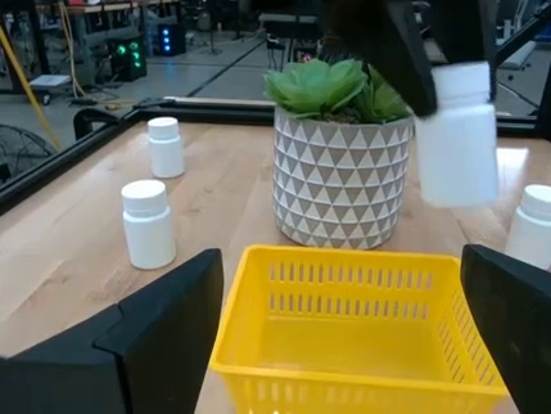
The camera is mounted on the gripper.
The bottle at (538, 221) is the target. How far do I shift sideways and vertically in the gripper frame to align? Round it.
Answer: 8 inches right; 4 inches down
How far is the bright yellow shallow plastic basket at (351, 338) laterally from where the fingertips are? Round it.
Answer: 1 inch right
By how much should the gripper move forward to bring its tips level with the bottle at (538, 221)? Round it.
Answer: 9 inches
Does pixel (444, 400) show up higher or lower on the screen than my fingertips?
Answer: lower
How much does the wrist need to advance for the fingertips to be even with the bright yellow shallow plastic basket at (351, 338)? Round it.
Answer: 6 inches
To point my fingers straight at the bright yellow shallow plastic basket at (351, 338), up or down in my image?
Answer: down
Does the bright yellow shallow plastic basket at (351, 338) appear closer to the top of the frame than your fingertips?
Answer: no
